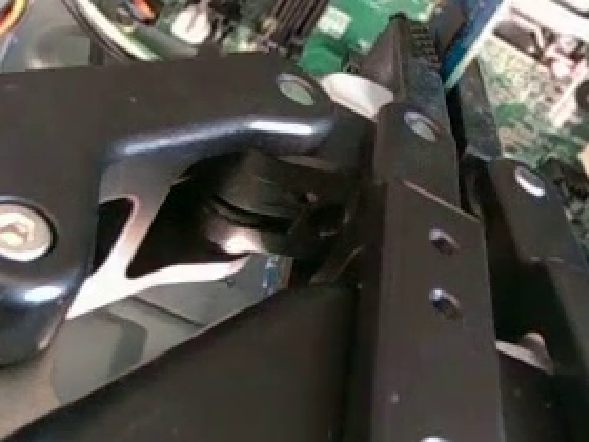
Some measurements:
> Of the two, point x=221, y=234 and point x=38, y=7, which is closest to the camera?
Point x=221, y=234
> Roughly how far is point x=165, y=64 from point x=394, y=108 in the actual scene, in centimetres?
3.9cm
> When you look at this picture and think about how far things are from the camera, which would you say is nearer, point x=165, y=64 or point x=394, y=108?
Point x=165, y=64
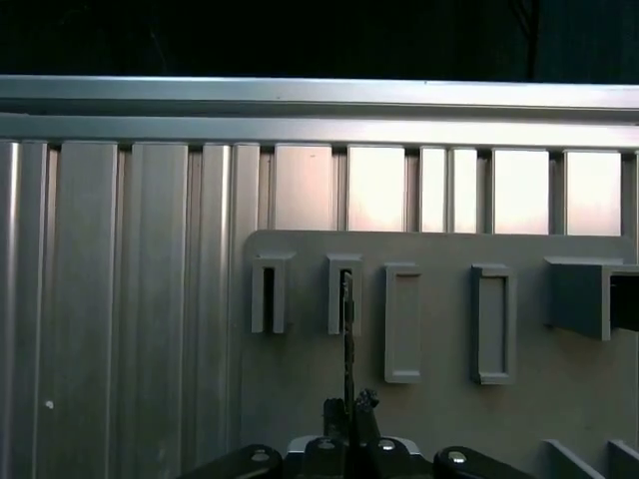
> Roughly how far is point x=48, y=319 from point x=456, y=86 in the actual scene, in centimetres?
25.6cm
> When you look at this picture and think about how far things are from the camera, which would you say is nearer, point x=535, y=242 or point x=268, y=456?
Point x=268, y=456
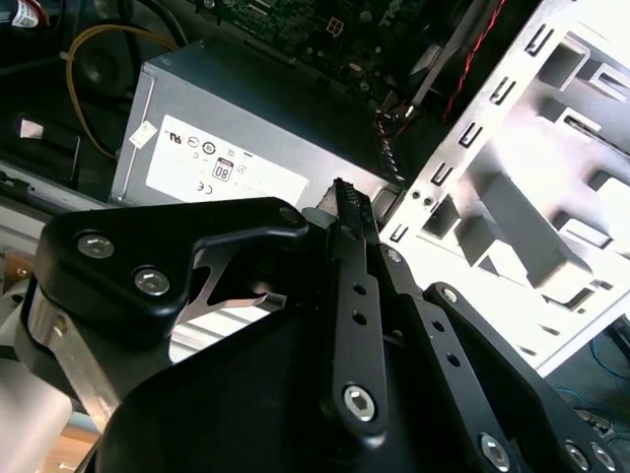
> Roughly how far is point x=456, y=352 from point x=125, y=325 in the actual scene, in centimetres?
6.7cm
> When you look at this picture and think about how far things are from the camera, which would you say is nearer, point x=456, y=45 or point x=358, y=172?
Point x=456, y=45
